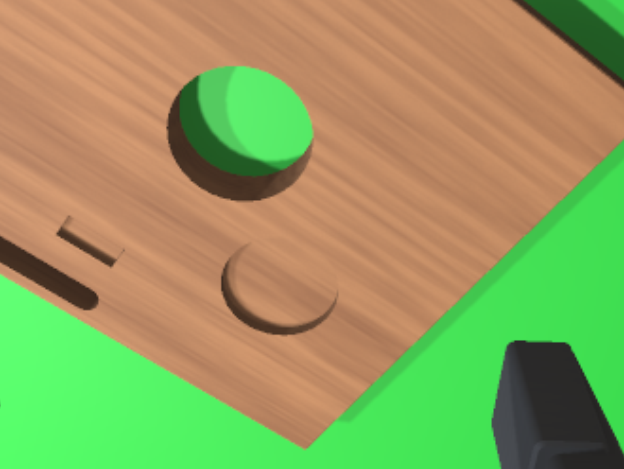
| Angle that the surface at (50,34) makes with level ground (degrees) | 0 |
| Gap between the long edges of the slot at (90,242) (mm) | 10 |
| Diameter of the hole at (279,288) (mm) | 42 |
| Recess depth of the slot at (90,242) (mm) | 4 |
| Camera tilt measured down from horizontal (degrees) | 59 |
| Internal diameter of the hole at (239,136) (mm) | 47 |
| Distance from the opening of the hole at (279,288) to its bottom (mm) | 5 |
